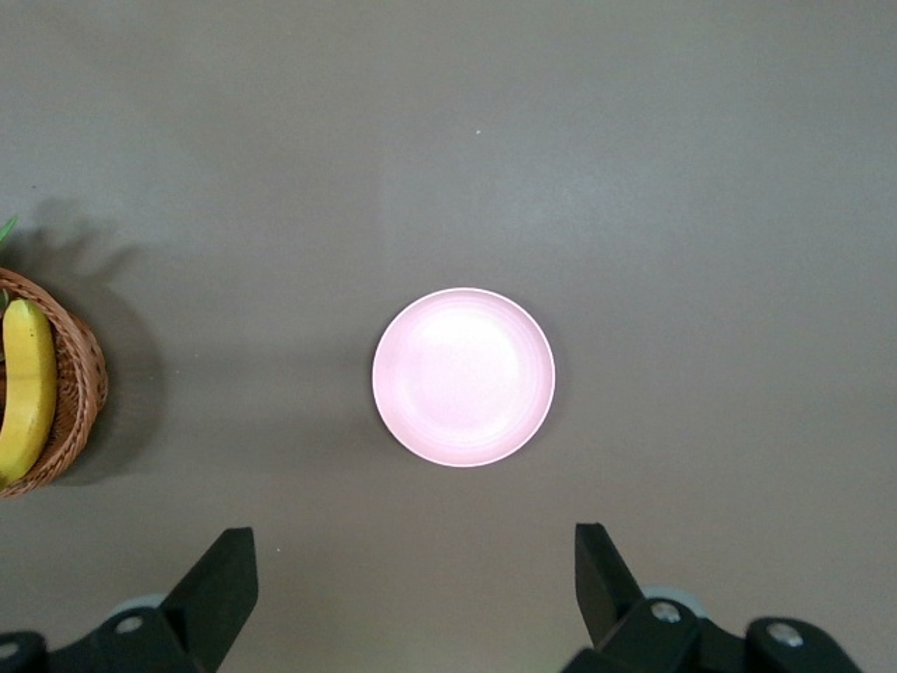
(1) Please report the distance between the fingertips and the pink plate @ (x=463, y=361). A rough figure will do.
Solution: 17 in
